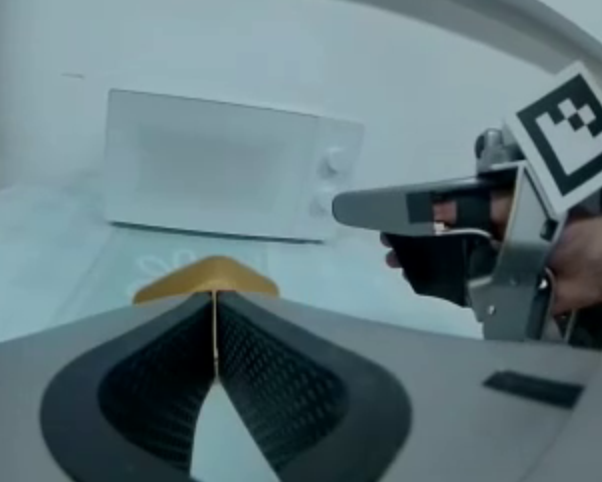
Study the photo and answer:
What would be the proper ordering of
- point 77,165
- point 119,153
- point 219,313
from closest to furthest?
point 219,313, point 119,153, point 77,165

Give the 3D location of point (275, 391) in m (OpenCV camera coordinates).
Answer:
(-0.006, 0.044, 0.091)

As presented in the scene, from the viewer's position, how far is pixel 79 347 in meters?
0.068

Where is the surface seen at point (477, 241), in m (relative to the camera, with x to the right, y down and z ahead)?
(0.114, 0.005, 0.199)

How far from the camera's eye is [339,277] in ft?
1.857

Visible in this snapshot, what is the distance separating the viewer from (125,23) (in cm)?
58.4

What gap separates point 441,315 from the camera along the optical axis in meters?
0.537

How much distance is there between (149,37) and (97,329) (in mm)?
868

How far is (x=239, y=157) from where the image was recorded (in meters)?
0.485

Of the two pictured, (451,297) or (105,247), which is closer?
(451,297)

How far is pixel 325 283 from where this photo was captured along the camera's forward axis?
0.542 m

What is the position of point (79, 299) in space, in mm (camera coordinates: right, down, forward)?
(-277, 94, 335)

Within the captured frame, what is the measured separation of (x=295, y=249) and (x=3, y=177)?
1.042 m

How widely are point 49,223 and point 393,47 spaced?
99.2 centimetres

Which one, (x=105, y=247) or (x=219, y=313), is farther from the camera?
(x=105, y=247)

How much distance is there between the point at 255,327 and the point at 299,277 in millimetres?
442

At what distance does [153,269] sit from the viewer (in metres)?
0.439

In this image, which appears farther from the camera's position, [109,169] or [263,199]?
[263,199]

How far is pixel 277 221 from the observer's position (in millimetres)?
578

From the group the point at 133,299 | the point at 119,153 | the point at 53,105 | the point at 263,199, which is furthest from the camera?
the point at 53,105

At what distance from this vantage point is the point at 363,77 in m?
0.820

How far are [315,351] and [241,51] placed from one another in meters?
0.841

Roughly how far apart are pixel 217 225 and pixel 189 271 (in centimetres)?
14.6
